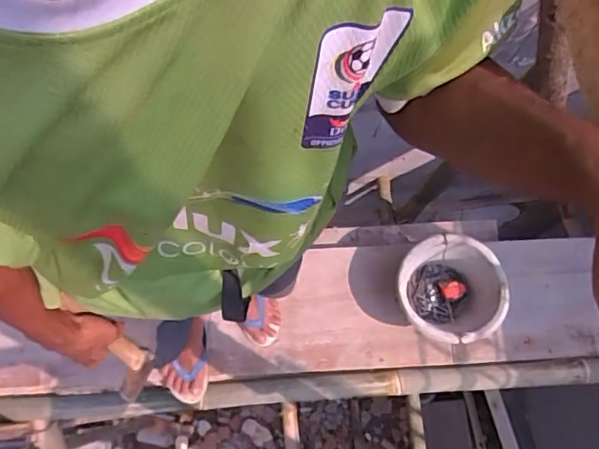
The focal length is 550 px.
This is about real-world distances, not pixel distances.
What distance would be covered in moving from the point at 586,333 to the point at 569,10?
129.4cm

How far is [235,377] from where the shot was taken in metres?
1.401

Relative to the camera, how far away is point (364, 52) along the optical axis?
0.250 m

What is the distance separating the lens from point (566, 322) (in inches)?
58.14

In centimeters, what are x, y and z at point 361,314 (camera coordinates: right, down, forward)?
(16.4, 24.1, 147.5)

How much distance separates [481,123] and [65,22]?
27.7 centimetres

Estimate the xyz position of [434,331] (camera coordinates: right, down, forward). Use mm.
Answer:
(318, 252, 1313)

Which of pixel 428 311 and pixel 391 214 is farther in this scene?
pixel 391 214

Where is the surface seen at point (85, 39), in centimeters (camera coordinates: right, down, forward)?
(-7.2, -6.2, 18.3)

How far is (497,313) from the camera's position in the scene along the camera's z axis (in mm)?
1317

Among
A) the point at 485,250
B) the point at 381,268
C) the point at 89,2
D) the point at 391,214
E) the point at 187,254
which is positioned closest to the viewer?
the point at 89,2

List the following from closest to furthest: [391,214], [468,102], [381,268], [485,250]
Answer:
[468,102] → [485,250] → [381,268] → [391,214]

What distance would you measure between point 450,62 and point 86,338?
0.494m

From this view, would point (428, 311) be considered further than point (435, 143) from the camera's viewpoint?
Yes

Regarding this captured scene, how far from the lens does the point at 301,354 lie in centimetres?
144.2

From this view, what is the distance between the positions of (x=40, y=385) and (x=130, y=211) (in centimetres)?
127.1

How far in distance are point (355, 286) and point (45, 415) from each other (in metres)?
0.860

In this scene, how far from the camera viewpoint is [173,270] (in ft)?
1.489

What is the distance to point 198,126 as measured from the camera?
0.829 feet

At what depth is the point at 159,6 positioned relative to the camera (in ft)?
0.611

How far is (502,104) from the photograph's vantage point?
0.358m

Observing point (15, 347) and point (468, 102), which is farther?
point (15, 347)

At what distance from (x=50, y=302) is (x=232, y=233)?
26.9 centimetres
